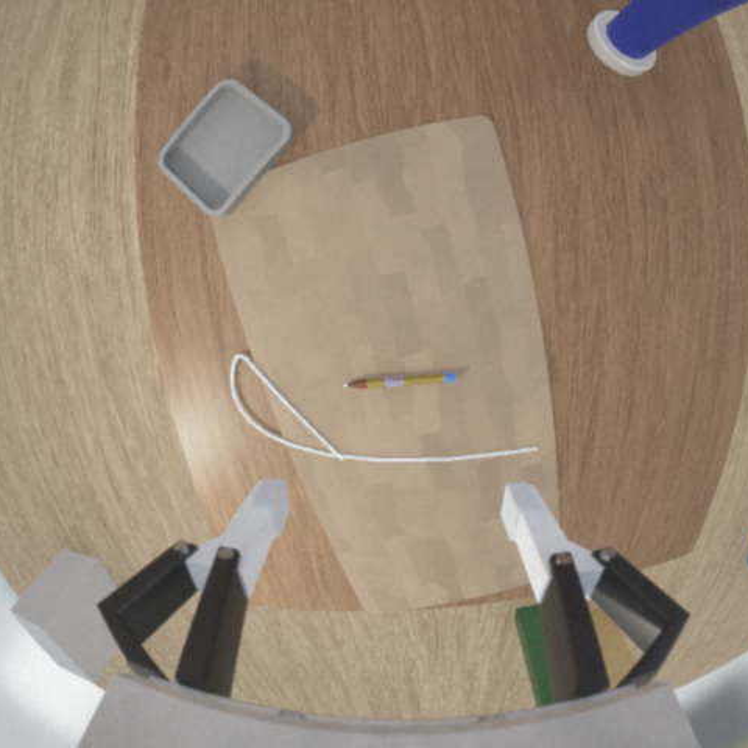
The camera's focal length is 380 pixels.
wrist cam: the tray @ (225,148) above or below the jaws' center line, how far
[centimeters] Just the number. Count down as positive. Answer: -21.4
If I'm the end effector, what's the offset to point (449,543) from my fingertips (centimeters)? Just the number. Use signs: + is right and down and forward. Answer: [7.3, 28.8, 28.1]
State the gripper-frame displacement from the fingertips to point (342,243). [centimeters] Just the number. Use signs: + is right and down and forward. Answer: [-5.8, -9.6, 28.3]
What's the distance between the gripper's fingertips and the pencil (centimeters)? Just the number. Answer: 27.6
